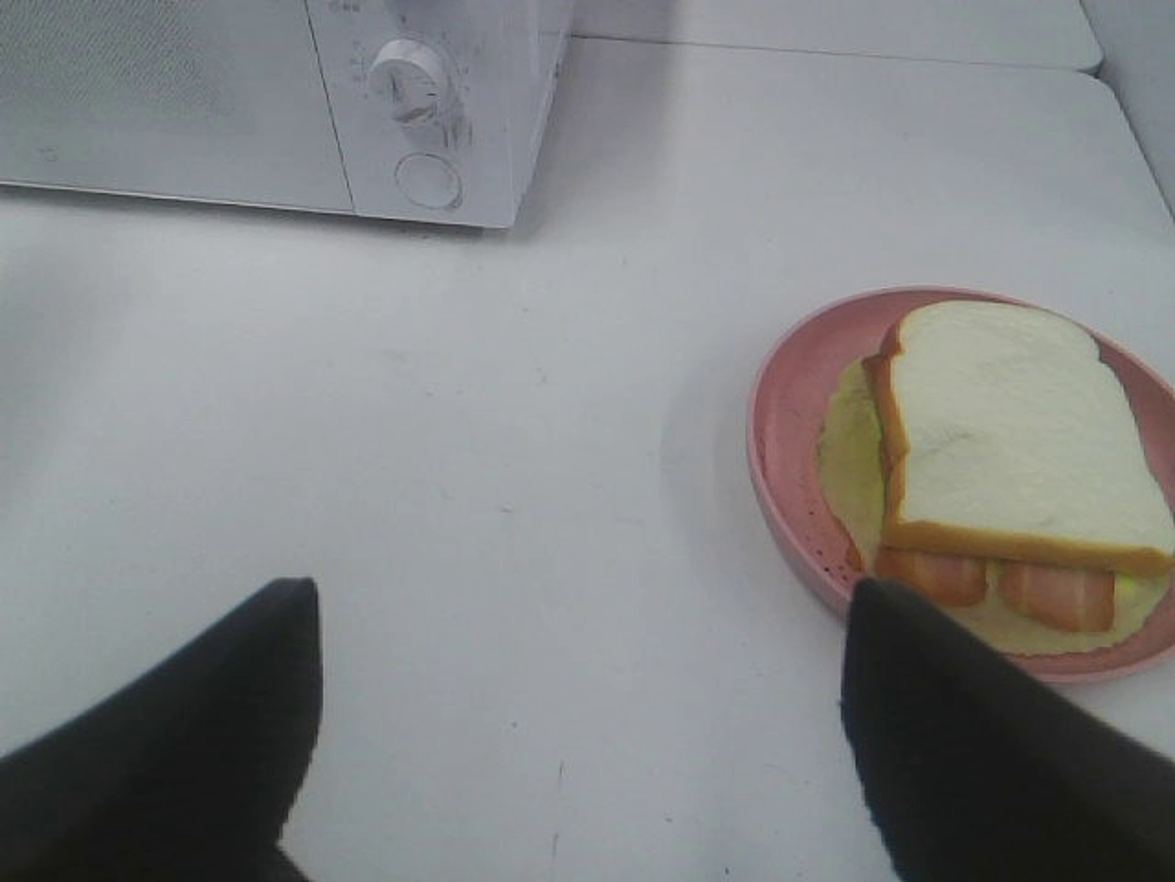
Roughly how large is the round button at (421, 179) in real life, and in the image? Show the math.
Physical size ≈ 3.5 cm
Edge pixels: (396, 176), (460, 185)
Size in pixels = √((460 - 396)² + (185 - 176)²) = 65 px
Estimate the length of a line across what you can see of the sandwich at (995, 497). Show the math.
Physical size ≈ 16.0 cm
Edge pixels: (923, 307), (1054, 650)
Size in pixels = √((1054 - 923)² + (650 - 307)²) = 367 px
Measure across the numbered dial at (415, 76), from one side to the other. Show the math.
Physical size ≈ 3.3 cm
Edge pixels: (387, 100), (441, 56)
Size in pixels = √((441 - 387)² + (100 - 56)²) = 70 px
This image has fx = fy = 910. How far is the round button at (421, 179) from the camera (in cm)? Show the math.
Distance = focal length · physical size / size in pixels = 910 · 3.5 / 65 = 49.0 cm
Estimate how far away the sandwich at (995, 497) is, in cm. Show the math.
Distance = focal length · physical size / size in pixels = 910 · 16.0 / 367 = 39.7 cm
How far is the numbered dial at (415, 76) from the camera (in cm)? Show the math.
Distance = focal length · physical size / size in pixels = 910 · 3.3 / 70 = 42.9 cm
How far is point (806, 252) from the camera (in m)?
0.542
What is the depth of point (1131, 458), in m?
0.384
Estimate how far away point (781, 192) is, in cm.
57.8
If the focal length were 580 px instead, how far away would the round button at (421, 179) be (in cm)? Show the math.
Distance = focal length · physical size / size in pixels = 580 · 3.5 / 65 = 31.2 cm
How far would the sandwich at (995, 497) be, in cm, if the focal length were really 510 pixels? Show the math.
Distance = focal length · physical size / size in pixels = 510 · 16.0 / 367 = 22.2 cm
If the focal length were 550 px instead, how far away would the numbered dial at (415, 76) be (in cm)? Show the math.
Distance = focal length · physical size / size in pixels = 550 · 3.3 / 70 = 25.9 cm
